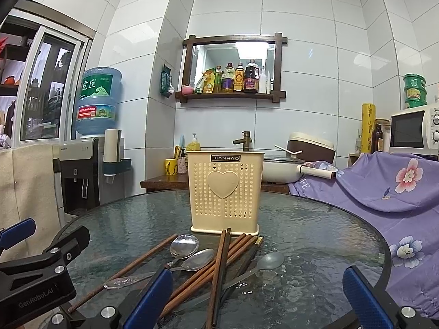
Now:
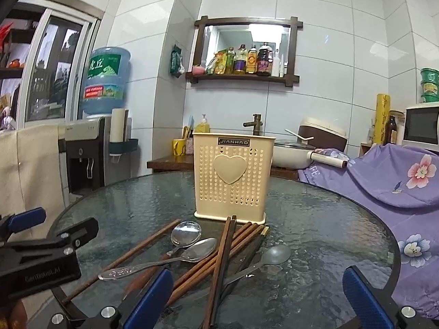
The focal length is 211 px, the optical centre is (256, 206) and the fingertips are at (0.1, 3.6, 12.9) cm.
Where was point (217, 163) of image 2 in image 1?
[211, 179]
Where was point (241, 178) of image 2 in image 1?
[233, 192]
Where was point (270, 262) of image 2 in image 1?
[265, 267]
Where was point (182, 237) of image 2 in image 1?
[181, 249]
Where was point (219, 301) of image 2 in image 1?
[219, 304]
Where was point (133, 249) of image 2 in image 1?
[134, 262]
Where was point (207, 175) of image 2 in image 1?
[201, 191]
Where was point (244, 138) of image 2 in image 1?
[235, 154]
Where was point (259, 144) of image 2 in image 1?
[250, 159]
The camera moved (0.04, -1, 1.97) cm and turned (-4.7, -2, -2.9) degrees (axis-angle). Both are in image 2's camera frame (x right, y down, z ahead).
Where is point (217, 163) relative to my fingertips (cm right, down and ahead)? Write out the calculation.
In image 1: (211, 179)
Lens distortion: small
Without the rotation = (211, 179) rotated by (4.7, 2, 2.9) degrees = (220, 159)
Shift in y = 159 − 163 = -4 px, too small to triangulate
Estimated depth ≈ 34.9 cm
Right of the camera ≈ -6.6 cm
Down from the camera ≈ -7.2 cm
From the fingertips = (right, down, depth) − fingertips = (-6.6, -7.2, 34.9) − (0.1, 3.6, 12.9) = (-6.7, -10.8, 22.0) cm
Between the fingers? no
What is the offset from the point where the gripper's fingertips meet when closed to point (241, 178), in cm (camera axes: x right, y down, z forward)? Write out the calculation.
In image 1: (233, 192)
Lens distortion: small
Without the rotation = (233, 192) rotated by (4.7, 2, 2.9) degrees = (241, 174)
Shift in y = 174 − 178 = -4 px, too small to triangulate
Estimated depth ≈ 35.6 cm
Right of the camera = (x − centre x) × depth ÷ focal length = (241 − 256) × 35.6 ÷ 211 = -2.5 cm
Down from the camera = (y − centre y) × depth ÷ focal length = (178 − 206) × 35.6 ÷ 211 = -4.7 cm
From the fingertips = (right, down, depth) − fingertips = (-2.5, -4.7, 35.6) − (0.1, 3.6, 12.9) = (-2.6, -8.3, 22.7) cm
Between the fingers? no
